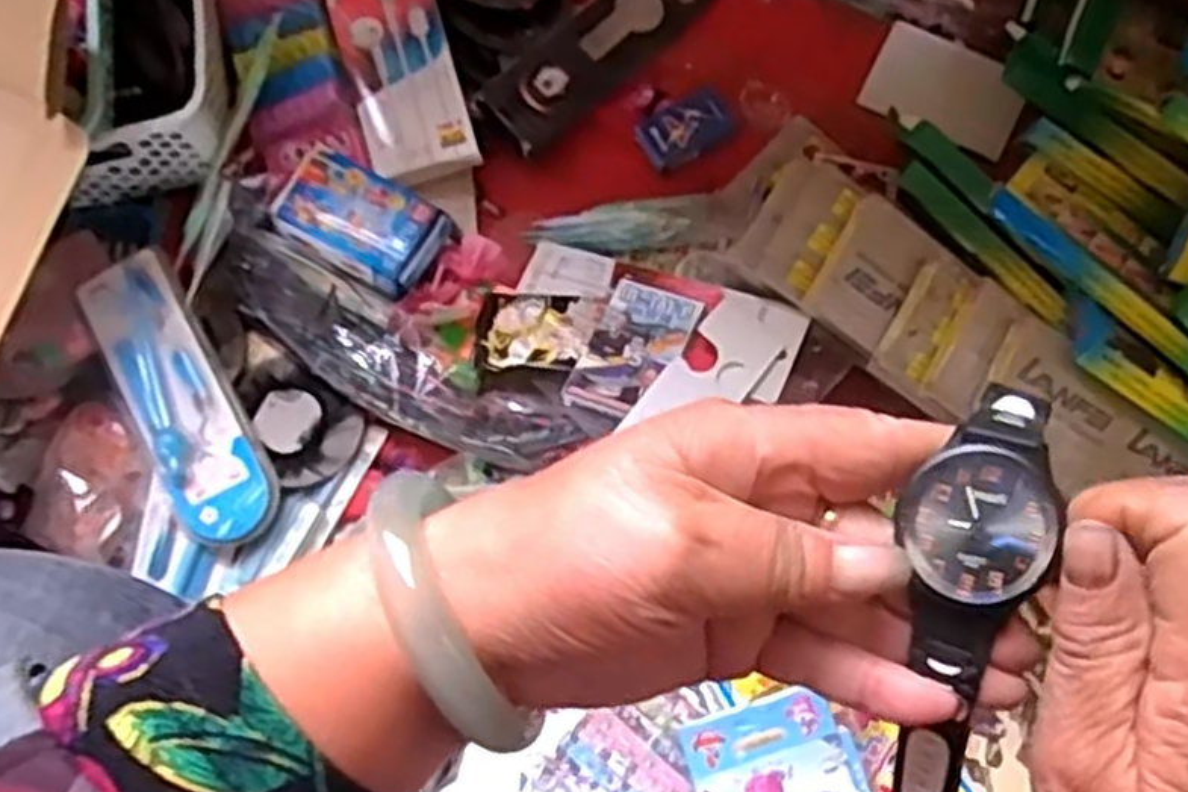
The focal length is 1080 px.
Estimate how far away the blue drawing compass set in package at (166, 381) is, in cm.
72.9
